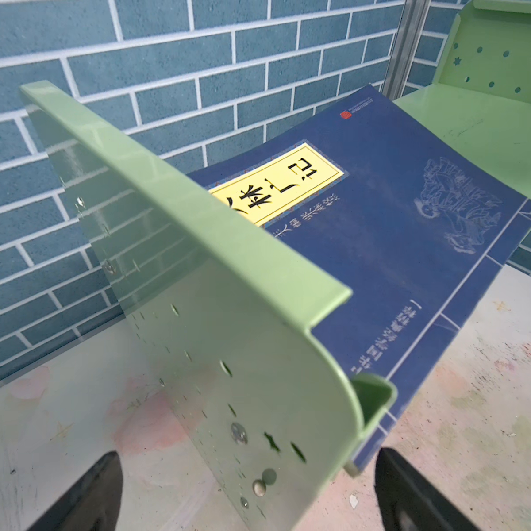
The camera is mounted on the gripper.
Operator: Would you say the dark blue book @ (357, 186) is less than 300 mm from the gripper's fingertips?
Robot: yes
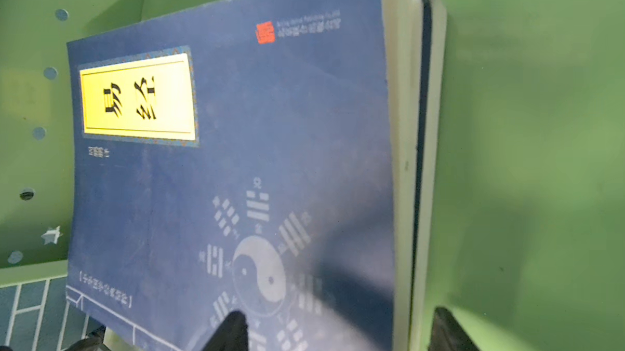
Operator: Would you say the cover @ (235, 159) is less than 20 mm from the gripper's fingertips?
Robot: no
